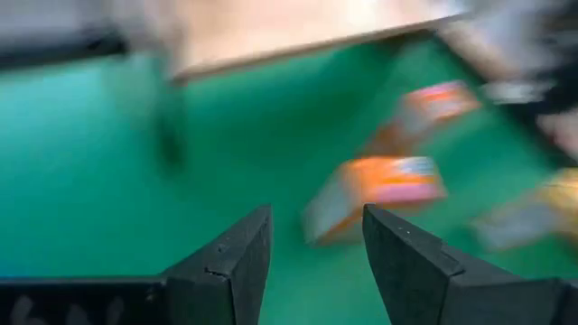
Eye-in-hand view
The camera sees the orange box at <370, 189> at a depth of 22.7 centimeters.
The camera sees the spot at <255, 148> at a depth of 35.9 centimeters.
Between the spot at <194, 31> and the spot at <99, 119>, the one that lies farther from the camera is the spot at <99, 119>.
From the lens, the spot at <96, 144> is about 29.9 centimeters away.
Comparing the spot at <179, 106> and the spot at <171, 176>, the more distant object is the spot at <179, 106>.
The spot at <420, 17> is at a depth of 34.6 centimeters.
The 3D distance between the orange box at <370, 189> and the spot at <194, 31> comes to 17.9 centimeters.
